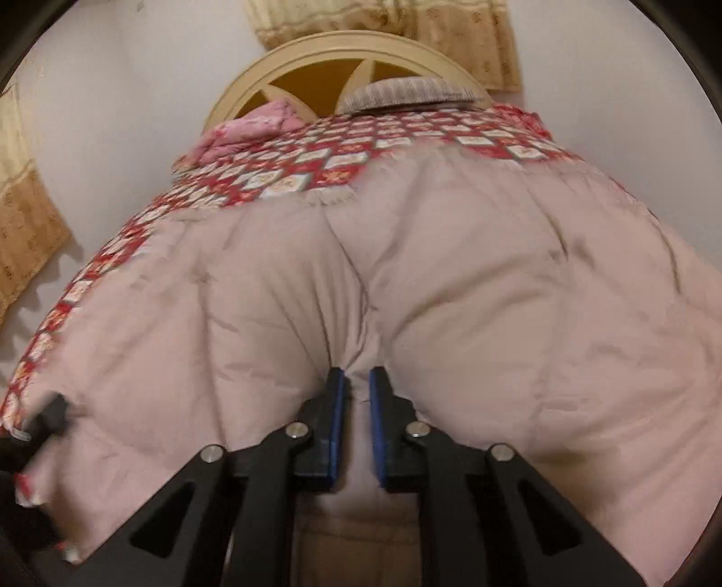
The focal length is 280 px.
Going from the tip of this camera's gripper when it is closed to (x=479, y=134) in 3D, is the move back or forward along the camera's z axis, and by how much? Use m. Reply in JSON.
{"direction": "forward", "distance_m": 0.401}

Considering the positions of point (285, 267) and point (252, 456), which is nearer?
point (252, 456)

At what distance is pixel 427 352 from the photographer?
108 mm

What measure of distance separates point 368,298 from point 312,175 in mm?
377

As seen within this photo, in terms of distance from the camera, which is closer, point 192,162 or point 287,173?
point 287,173

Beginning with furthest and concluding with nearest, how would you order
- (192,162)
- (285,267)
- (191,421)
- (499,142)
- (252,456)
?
1. (192,162)
2. (499,142)
3. (285,267)
4. (191,421)
5. (252,456)

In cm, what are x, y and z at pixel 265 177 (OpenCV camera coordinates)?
(-18.7, -26.9, 50.7)

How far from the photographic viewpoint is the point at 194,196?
0.593 metres

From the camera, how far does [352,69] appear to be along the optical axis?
3.510 ft

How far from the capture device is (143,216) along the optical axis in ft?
2.232

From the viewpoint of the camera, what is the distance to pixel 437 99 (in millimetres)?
884

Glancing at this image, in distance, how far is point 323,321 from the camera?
0.424 ft

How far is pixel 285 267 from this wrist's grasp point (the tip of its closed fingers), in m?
0.069

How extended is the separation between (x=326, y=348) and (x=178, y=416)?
0.251 feet

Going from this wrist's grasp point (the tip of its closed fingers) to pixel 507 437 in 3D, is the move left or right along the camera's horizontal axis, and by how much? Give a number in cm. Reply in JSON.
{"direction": "right", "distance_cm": 5.2}

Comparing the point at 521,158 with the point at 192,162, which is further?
the point at 192,162

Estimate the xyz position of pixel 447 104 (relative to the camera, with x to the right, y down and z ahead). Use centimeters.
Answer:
(39.8, -86.7, 89.5)

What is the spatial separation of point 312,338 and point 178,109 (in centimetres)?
208.6

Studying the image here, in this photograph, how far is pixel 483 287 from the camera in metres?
0.112

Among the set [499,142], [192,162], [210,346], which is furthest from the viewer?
[192,162]

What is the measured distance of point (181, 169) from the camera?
133.3 cm

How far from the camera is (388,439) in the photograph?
0.073m

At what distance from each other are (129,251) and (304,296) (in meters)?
0.568

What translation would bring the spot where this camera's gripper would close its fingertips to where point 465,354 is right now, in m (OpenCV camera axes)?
(0.042, -0.018, -0.028)

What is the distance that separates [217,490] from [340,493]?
38 mm

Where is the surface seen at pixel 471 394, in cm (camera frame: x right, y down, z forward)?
(4.3, 3.2, 9.1)

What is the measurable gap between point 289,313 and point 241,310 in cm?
2.5
